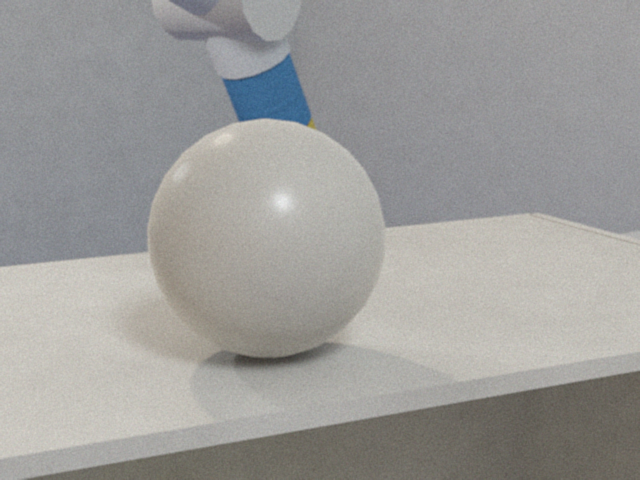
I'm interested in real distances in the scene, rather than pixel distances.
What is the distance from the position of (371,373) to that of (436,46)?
10.494 feet

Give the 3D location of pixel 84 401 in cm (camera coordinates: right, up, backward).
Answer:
(-6.0, -4.1, -29.6)

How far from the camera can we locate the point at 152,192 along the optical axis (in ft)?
12.383

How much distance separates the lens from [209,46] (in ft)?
3.365

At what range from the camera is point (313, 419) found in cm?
29.2

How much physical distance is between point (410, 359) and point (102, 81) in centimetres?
339.8

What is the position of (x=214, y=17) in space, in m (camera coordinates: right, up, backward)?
(-0.089, 0.187, -0.981)

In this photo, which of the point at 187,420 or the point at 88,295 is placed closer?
the point at 187,420

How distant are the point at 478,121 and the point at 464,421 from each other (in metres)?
2.843

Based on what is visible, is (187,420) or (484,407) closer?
(187,420)

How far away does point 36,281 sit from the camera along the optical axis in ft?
1.395

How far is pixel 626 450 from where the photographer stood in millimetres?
496

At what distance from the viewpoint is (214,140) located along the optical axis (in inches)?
12.34

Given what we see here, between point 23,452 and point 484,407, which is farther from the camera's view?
point 484,407

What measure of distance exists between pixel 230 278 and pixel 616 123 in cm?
275.8

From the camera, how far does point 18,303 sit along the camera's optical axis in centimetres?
39.4

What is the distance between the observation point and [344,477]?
527 mm
